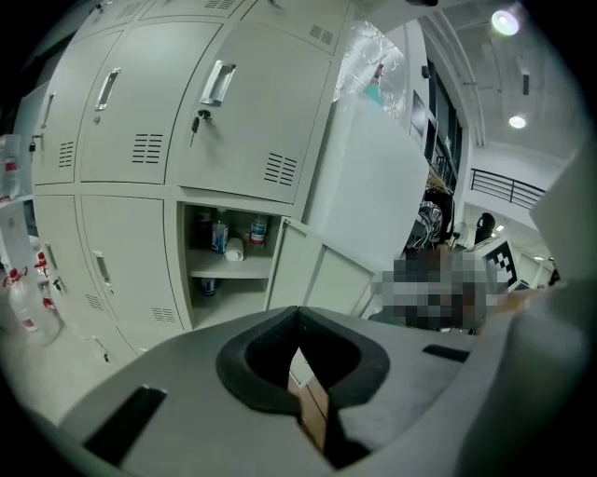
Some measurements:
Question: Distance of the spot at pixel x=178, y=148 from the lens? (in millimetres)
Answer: 197

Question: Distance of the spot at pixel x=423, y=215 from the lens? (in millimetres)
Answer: 692

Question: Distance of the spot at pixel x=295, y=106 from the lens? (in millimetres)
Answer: 246

